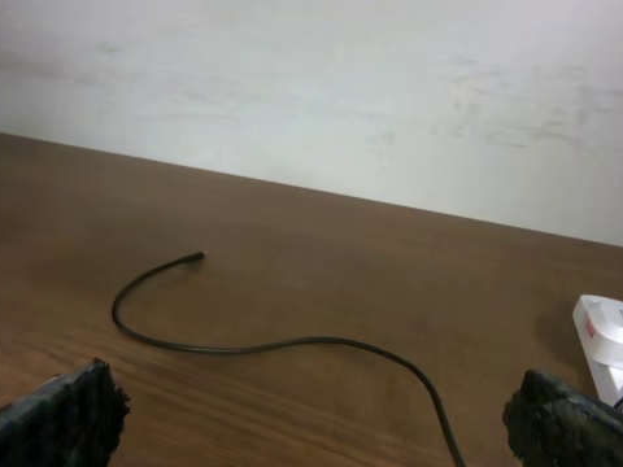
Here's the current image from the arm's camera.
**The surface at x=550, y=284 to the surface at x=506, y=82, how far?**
About 25 centimetres, straight-line.

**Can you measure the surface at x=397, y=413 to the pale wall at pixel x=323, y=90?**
Straight line: 44 centimetres.

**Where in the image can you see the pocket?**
This photo doesn't show any pocket.

